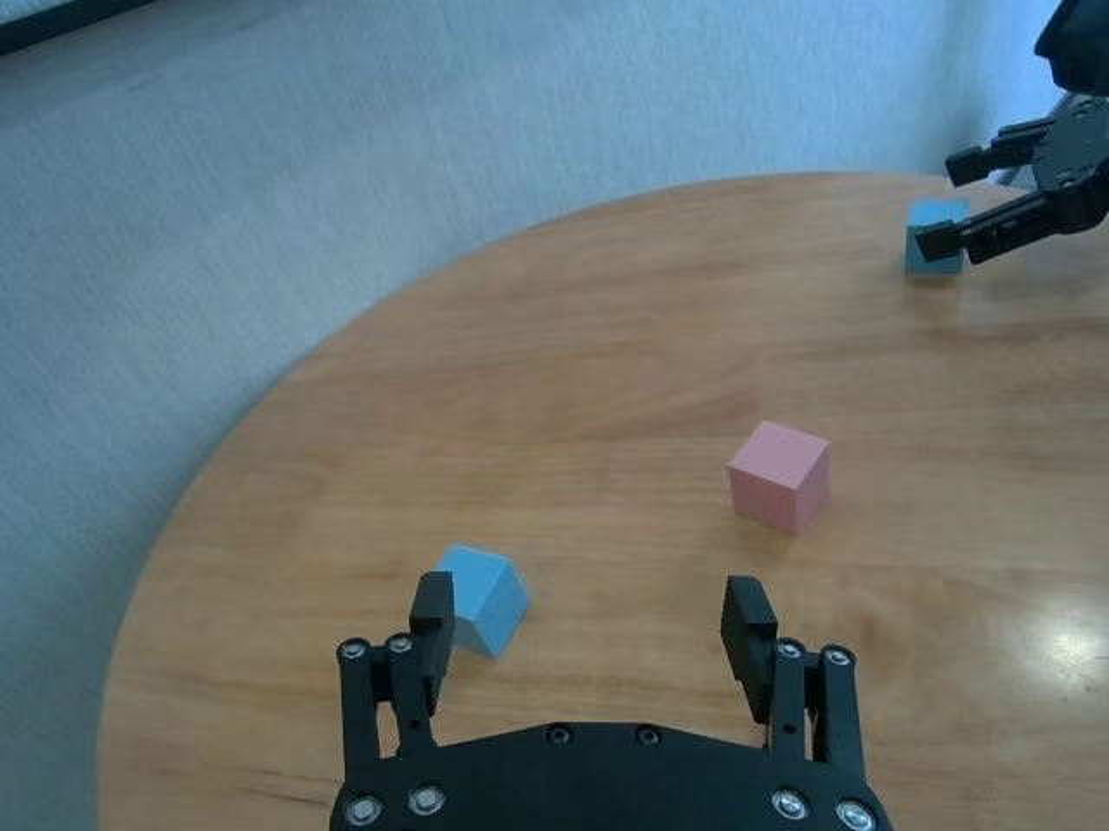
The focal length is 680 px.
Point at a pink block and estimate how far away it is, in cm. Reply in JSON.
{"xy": [780, 471], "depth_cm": 27.1}
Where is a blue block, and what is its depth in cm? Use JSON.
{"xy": [491, 596], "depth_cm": 26.7}
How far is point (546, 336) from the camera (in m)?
0.45
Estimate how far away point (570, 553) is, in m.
0.31
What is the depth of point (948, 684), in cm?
22.3
